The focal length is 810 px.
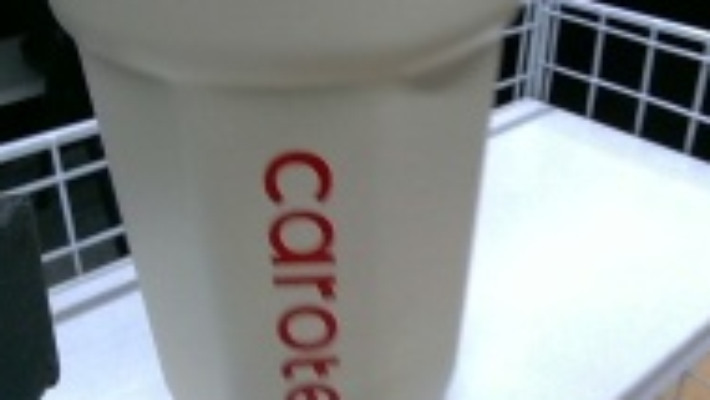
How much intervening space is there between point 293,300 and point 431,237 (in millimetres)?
29

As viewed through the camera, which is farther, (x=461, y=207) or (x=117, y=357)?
(x=117, y=357)

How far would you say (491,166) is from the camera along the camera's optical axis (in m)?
0.328

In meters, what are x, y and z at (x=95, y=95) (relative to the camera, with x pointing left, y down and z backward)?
(0.046, -0.019, -0.149)

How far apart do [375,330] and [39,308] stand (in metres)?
0.080

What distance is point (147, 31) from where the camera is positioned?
0.123 m

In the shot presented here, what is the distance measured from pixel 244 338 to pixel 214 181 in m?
0.036

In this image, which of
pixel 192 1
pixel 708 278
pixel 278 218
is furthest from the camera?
pixel 708 278

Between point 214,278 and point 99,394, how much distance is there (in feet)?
0.285

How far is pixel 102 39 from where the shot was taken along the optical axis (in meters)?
0.131

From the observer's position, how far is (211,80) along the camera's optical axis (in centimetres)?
12.6

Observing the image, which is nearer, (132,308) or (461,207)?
(461,207)

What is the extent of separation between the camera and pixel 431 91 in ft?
0.448

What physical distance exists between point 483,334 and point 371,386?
7.6cm

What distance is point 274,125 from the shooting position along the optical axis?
13.1 cm

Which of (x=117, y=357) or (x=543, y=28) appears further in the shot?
(x=543, y=28)

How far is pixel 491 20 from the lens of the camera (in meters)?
0.134

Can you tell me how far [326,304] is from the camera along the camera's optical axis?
152 millimetres

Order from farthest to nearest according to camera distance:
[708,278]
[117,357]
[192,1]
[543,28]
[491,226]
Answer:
[543,28]
[491,226]
[708,278]
[117,357]
[192,1]

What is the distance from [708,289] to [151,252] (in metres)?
0.181

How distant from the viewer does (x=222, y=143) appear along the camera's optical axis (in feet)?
0.440

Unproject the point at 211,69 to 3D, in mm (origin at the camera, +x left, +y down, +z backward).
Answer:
(21, -20, -124)

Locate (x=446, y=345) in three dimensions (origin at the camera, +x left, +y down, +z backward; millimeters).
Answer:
(-21, 33, -182)
